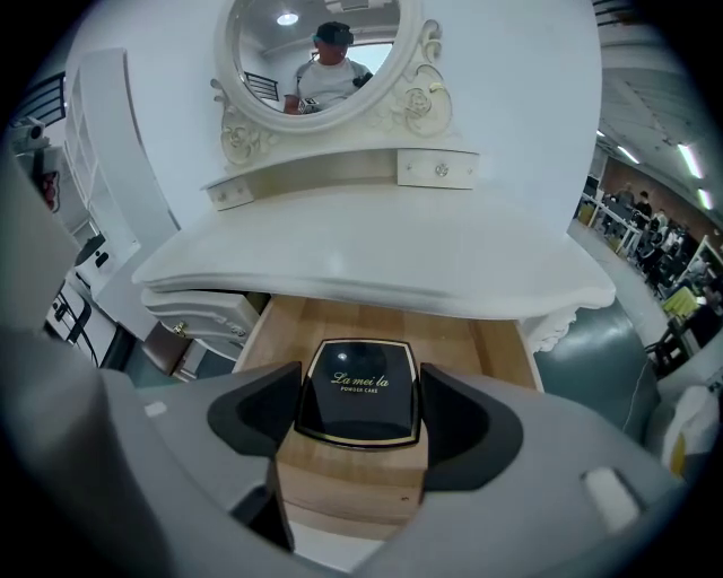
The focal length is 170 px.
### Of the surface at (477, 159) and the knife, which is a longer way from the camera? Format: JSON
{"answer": null}

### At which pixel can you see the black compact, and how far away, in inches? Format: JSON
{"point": [357, 396], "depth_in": 3}

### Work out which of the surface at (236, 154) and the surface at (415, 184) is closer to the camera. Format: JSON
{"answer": "surface at (415, 184)"}

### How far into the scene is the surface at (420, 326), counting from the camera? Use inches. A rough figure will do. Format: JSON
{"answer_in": 10}

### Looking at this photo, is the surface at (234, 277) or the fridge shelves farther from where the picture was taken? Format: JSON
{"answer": null}

